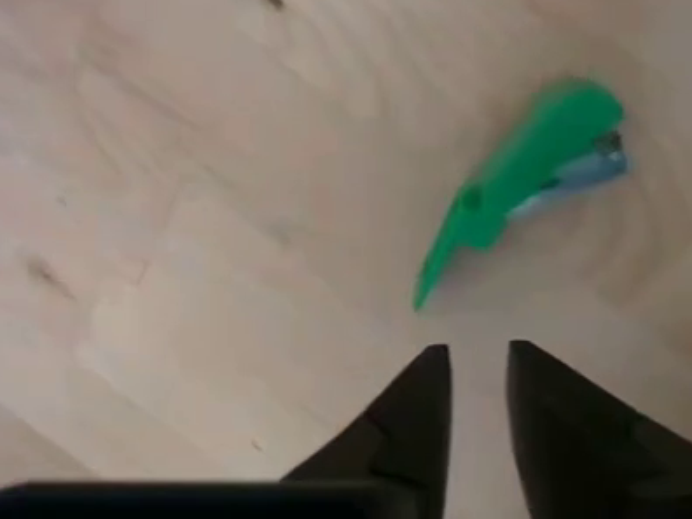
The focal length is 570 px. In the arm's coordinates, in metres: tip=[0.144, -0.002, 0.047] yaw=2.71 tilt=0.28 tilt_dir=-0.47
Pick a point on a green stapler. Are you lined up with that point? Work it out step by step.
Green stapler: at (521, 184)
Where the gripper would land: (513, 272)
Offset right in the image ≈ 0.000 m
Offset up in the image ≈ 0.025 m
Image right, in the arm's axes = (cos(yaw), sin(yaw)) = (cos(2.71), sin(2.71)) = (-0.908, 0.418)
Image up, in the arm's axes = (-sin(yaw), cos(yaw)) = (-0.418, -0.908)
Move = offset right × image right + offset up × image up = 0.000 × (-0.908, 0.418) + 0.025 × (-0.418, -0.908) = (-0.010, -0.023) m
Goal = tip + move = (0.144, -0.002) + (-0.010, -0.023) = (0.134, -0.025) m
Distance to move = √((-0.010)² + (-0.023)²) = 0.025 m
Lined up (within 0.02 m)? 0.025 ≥ 0.02, so no
